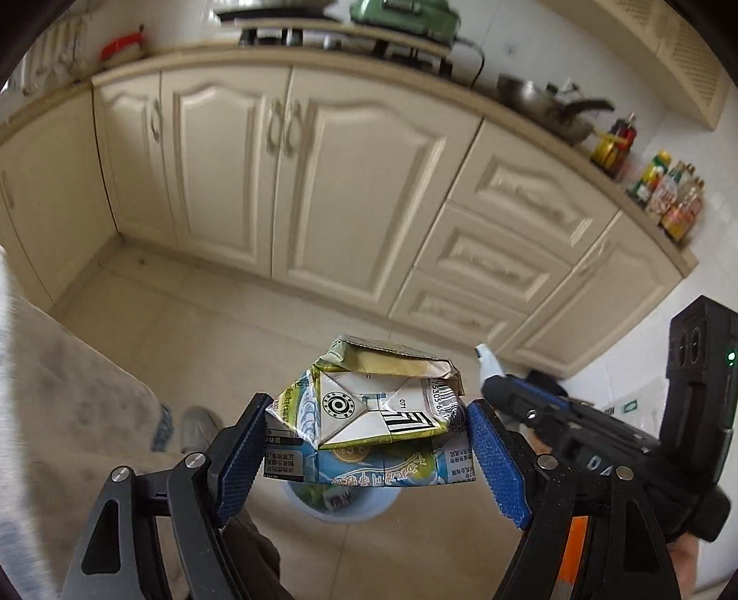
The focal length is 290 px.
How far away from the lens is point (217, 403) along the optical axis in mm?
764

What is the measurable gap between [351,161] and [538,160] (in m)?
0.420

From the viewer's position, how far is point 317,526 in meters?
0.627

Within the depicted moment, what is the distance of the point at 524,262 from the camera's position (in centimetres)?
74.5

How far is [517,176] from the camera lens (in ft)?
1.924

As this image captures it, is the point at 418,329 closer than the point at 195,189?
No

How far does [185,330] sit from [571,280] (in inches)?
46.99

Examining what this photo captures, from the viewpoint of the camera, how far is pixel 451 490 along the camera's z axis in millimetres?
766

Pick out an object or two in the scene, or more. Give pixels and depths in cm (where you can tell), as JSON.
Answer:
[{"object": "blue bin", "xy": [341, 506]}, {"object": "crushed drink carton", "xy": [370, 419], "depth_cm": 9.9}]

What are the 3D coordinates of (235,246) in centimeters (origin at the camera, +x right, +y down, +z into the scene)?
(-44.0, -18.3, 93.7)

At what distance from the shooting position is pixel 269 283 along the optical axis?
106.8cm

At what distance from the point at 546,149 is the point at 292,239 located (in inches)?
27.92

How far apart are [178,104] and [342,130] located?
0.481 meters

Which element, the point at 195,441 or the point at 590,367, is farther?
the point at 590,367

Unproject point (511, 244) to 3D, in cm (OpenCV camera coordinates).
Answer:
(36.1, -14.6, 71.8)

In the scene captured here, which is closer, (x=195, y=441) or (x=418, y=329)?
(x=195, y=441)

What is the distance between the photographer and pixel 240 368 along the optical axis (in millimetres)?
851

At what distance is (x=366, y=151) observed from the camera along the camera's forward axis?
634mm
